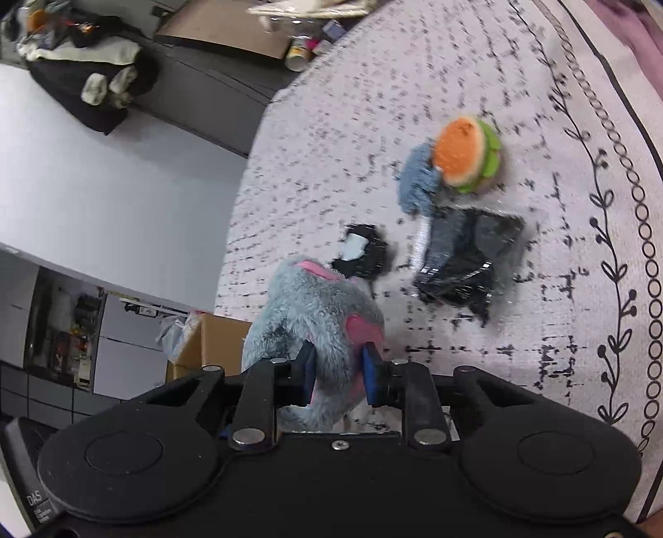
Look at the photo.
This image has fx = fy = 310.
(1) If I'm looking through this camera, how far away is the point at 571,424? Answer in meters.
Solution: Its depth is about 0.05 meters.
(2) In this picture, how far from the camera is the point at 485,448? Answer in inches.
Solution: 2 inches.
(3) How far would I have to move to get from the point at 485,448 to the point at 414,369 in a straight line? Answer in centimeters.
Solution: 4 centimeters
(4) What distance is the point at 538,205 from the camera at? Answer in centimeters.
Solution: Its depth is about 17 centimeters.
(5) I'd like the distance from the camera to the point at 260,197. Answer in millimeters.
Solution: The camera is 534 millimeters from the point at 260,197.
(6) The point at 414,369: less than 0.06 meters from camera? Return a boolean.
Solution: false
